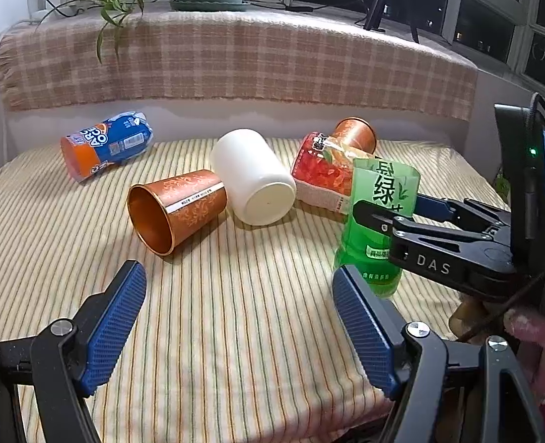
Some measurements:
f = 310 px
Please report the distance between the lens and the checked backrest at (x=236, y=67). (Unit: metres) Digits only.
0.414
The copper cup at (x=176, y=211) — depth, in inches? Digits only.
10.1
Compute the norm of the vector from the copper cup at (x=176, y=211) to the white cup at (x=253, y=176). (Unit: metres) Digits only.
0.083
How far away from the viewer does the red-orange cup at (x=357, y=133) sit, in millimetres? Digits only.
410
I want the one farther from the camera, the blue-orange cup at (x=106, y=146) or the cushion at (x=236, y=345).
blue-orange cup
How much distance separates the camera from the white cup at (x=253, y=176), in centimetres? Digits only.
29.4
